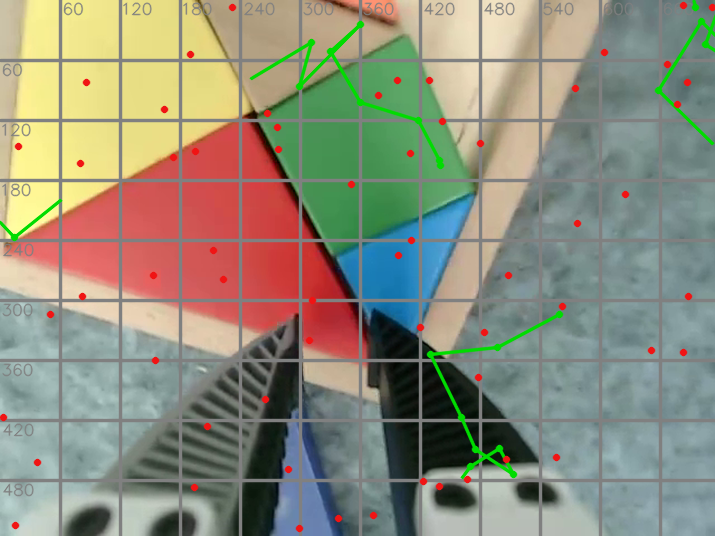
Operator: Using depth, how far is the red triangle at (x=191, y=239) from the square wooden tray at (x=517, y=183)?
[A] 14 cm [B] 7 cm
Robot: [B] 7 cm
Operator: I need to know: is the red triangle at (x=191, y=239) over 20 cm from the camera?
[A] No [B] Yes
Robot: [A] No
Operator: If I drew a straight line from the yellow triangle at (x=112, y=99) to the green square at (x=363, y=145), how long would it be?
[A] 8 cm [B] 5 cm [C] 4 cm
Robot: [B] 5 cm
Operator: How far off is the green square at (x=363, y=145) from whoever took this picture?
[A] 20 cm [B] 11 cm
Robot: [B] 11 cm
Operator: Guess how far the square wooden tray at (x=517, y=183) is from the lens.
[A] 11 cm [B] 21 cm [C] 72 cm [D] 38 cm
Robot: [A] 11 cm
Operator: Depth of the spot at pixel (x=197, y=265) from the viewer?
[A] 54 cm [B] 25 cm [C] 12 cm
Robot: [C] 12 cm
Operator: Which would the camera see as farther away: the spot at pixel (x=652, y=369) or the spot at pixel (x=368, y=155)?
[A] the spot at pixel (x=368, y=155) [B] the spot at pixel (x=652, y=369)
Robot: [B] the spot at pixel (x=652, y=369)
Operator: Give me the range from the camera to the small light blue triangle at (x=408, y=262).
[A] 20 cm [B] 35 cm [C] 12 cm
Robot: [C] 12 cm
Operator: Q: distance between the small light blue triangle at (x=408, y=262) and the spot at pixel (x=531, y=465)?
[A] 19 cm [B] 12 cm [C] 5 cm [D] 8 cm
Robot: [C] 5 cm
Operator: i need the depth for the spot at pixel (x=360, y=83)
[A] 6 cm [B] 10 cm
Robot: [B] 10 cm
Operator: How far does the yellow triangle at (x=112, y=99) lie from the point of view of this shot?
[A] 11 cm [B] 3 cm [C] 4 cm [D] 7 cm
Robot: [A] 11 cm
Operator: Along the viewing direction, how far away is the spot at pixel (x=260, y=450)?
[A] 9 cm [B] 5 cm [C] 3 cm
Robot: [A] 9 cm
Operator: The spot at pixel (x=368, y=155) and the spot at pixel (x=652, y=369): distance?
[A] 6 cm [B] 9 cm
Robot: [B] 9 cm
